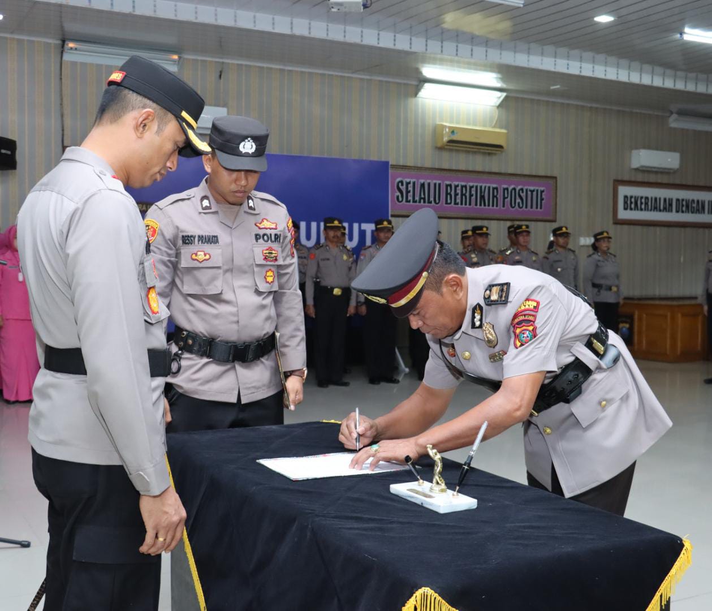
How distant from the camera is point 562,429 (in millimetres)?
2062

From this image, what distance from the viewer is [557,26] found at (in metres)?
7.36

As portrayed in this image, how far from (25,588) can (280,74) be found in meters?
6.71

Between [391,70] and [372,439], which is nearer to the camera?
[372,439]

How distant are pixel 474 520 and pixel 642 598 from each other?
33 centimetres

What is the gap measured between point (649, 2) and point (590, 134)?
14.3 ft

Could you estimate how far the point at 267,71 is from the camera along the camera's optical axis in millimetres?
8531

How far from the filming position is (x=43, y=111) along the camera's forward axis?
24.6 ft

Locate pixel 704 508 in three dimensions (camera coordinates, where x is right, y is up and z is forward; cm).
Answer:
(181, -105, 409)

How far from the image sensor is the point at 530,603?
130cm

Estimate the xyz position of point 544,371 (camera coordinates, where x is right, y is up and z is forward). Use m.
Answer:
(0.44, -0.16, 1.84)

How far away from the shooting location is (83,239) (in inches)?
56.3

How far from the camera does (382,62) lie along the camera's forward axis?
838cm

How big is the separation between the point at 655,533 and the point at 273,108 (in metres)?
7.72

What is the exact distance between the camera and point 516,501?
1.66 meters

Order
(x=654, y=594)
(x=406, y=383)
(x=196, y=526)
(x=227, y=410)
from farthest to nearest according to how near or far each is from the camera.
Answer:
(x=406, y=383), (x=227, y=410), (x=196, y=526), (x=654, y=594)

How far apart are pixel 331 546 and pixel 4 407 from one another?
5.94m

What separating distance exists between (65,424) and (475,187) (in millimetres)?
8827

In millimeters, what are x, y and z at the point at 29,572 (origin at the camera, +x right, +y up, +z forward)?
(-1284, -1050, 3094)

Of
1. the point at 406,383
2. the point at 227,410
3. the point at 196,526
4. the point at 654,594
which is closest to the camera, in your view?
the point at 654,594

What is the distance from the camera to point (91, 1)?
610 cm

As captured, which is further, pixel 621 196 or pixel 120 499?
pixel 621 196

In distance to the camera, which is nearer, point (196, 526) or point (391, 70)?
point (196, 526)
